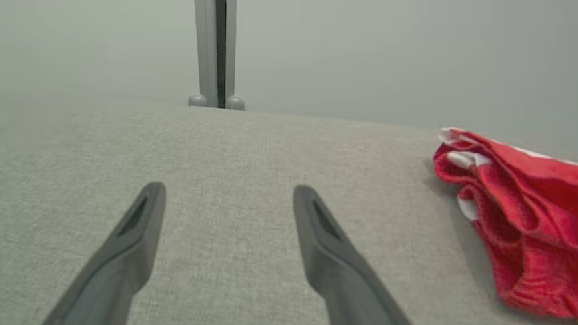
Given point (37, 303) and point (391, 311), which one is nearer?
point (391, 311)

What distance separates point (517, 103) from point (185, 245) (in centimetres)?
68.0

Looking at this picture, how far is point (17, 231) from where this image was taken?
0.574ft

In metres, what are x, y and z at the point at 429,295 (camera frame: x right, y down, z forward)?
(0.074, 0.072, 0.185)

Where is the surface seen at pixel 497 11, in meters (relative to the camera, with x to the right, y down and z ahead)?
(0.324, -0.236, 0.568)

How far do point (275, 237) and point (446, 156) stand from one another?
0.482 ft

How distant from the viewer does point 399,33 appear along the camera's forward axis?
0.59m

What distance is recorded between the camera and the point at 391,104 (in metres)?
0.66

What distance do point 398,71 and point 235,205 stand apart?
1.649 ft

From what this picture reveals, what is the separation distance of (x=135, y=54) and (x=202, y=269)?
1.840 ft

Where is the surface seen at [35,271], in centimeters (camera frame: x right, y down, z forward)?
(-14.0, 6.1, 15.5)

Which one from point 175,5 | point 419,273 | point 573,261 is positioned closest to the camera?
point 573,261

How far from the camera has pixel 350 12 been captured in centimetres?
56.8

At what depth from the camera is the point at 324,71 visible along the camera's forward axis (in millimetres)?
627

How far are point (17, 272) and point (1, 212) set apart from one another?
0.196 ft

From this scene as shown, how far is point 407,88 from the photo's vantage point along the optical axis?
644mm

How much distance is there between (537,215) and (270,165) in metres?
0.17

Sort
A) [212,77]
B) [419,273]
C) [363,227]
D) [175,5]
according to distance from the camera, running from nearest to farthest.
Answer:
[419,273] < [363,227] < [175,5] < [212,77]

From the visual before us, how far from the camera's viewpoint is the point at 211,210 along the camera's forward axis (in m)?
0.21

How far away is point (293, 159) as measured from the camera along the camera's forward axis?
28.0 cm

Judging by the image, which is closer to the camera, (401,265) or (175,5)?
(401,265)

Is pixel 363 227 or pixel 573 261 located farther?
pixel 363 227

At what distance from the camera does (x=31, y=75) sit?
616mm
